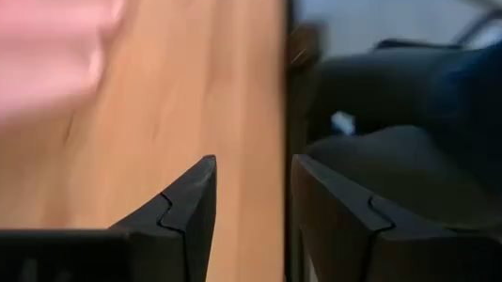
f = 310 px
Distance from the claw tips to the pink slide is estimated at 31.2 cm.
